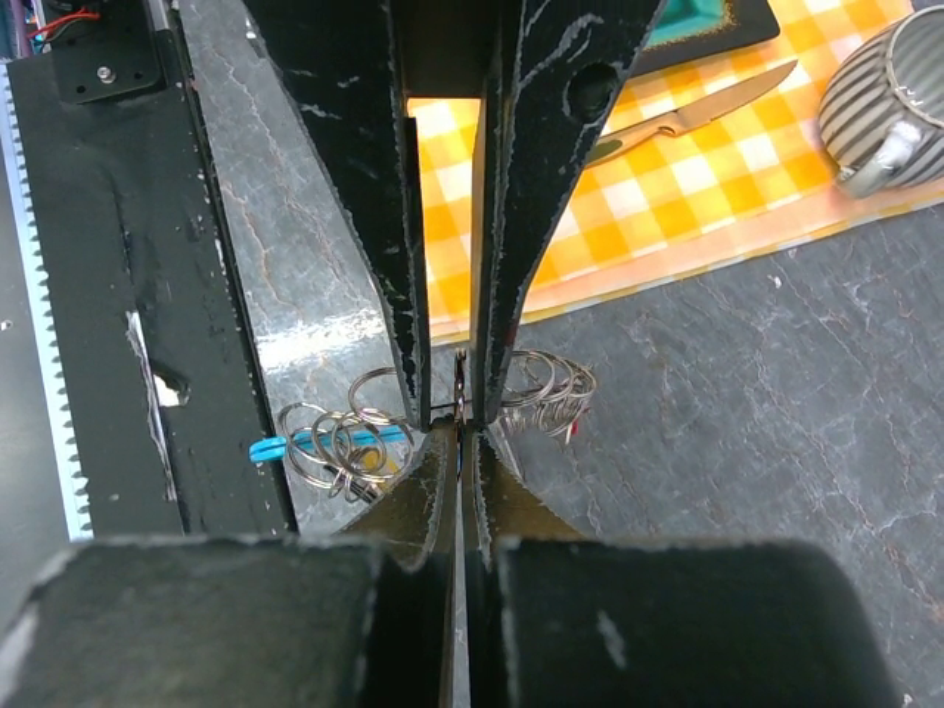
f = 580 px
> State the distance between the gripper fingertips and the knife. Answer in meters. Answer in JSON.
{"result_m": 0.36}
